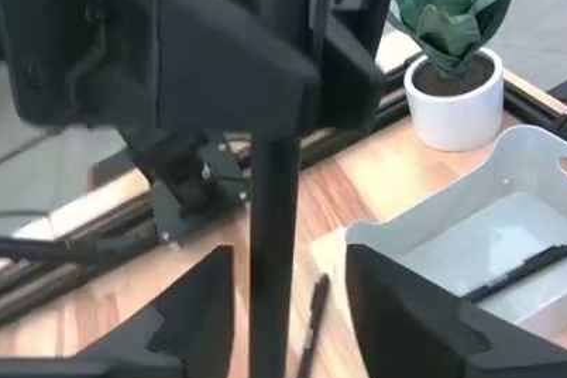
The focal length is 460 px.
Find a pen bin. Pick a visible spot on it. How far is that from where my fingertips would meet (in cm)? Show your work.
Where the fingertips would meet: at (291, 259), depth ≈ 10.9 cm
Pen bin: at (542, 199), depth ≈ 41.7 cm
Ahead = object depth - fingertip depth = 41.7 - 10.9 = 30.8 cm
Right of the fingertips ≈ 26.1 cm
Down from the fingertips ≈ -0.2 cm
Total distance = sqrt(ahead^2 + right^2 + down^2) = sqrt(30.8^2 + 26.1^2 + (-0.2)^2) = 40.4 cm
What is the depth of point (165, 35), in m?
0.086
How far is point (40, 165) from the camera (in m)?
2.614
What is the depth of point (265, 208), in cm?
9.2
